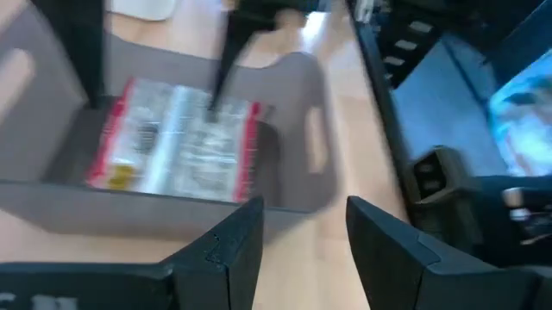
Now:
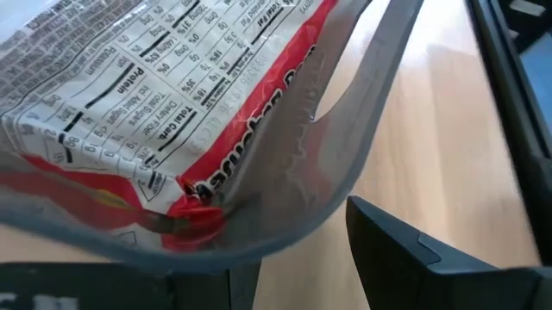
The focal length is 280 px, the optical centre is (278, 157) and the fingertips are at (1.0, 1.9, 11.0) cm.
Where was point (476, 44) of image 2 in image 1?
[370, 88]
